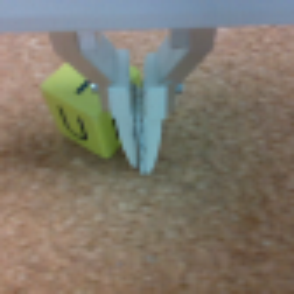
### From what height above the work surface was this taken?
0.160 m.

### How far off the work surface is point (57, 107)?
0.030 m.

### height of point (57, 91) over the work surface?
0.039 m.

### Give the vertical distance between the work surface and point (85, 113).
0.039 m.

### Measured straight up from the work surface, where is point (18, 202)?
0.000 m.

